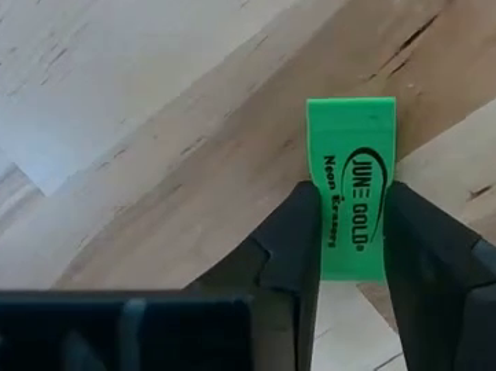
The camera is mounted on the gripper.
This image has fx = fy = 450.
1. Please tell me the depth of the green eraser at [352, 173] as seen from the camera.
It's roughly 9.7 centimeters from the lens.
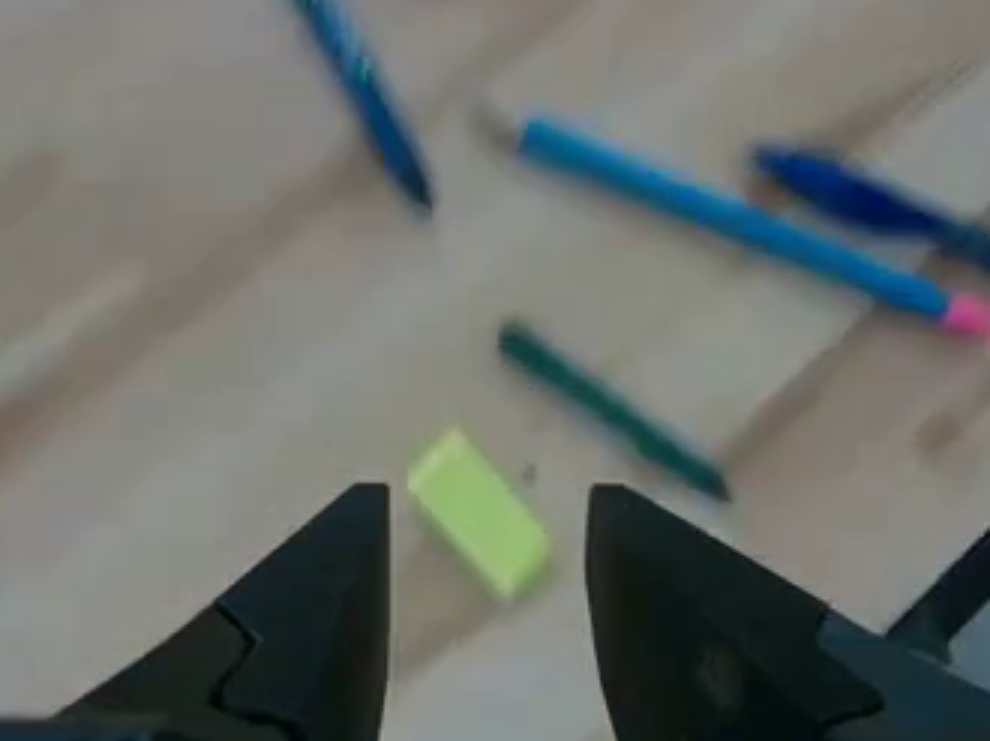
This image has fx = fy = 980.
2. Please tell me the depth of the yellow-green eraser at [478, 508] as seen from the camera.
It's roughly 26.0 centimeters from the lens.
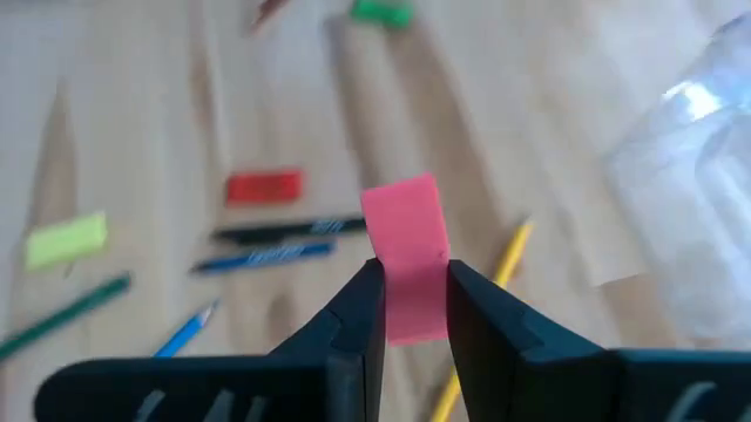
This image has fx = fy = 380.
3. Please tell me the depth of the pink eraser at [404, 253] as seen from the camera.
It's roughly 9.6 centimeters from the lens.
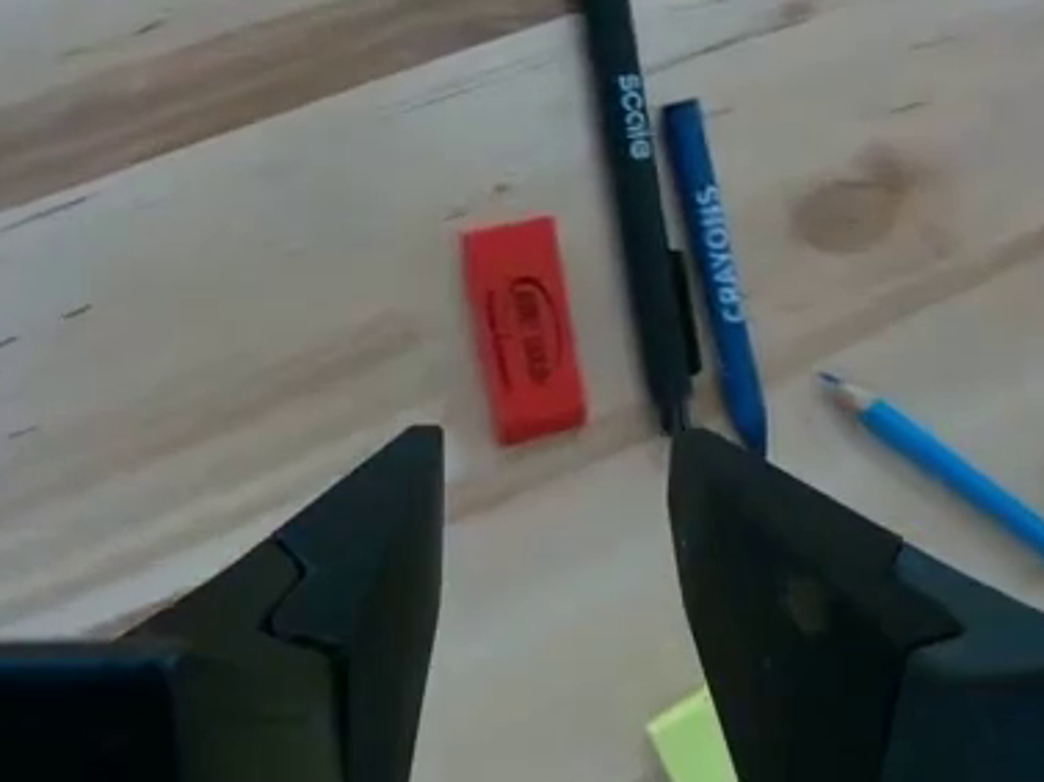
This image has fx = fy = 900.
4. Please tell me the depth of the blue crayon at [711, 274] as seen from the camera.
It's roughly 20.3 centimeters from the lens.
